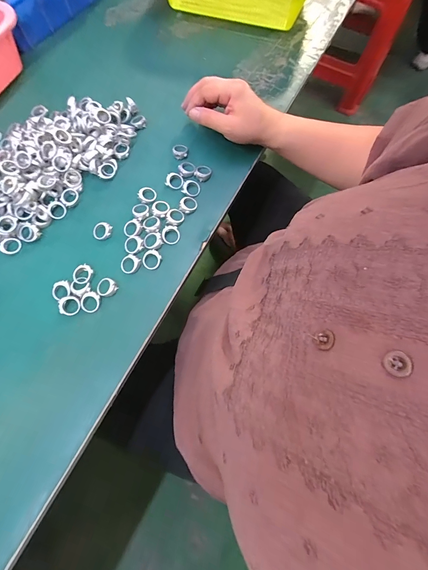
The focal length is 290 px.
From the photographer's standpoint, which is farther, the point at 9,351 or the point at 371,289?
the point at 9,351

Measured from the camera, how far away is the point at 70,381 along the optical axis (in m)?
0.320

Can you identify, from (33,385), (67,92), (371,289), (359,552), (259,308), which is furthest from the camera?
(67,92)

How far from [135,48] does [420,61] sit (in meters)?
1.660

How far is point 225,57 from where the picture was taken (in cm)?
41.1

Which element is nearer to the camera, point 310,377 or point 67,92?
point 310,377

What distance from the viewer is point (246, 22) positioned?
424 mm

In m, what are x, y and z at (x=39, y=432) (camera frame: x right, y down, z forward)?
(-0.182, 0.146, 0.309)

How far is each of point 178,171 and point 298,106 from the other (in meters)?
1.210

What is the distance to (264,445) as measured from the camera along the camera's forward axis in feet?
0.607

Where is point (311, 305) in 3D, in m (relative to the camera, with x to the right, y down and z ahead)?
(0.061, 0.010, 0.194)

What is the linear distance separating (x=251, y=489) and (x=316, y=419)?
0.057 meters

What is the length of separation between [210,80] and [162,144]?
0.103 m

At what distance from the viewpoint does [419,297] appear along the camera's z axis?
0.527 ft

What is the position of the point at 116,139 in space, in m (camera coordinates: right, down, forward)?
(-0.136, -0.205, 0.362)

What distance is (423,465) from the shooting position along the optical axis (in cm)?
14.3

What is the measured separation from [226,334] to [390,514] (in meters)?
0.153

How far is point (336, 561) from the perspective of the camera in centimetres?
15.1

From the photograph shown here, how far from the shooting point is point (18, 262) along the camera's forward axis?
336mm

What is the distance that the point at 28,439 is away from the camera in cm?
30.6

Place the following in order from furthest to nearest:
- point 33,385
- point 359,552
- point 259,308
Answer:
point 33,385, point 259,308, point 359,552

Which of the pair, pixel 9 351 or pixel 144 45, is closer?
pixel 9 351

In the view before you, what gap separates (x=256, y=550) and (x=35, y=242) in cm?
35.3
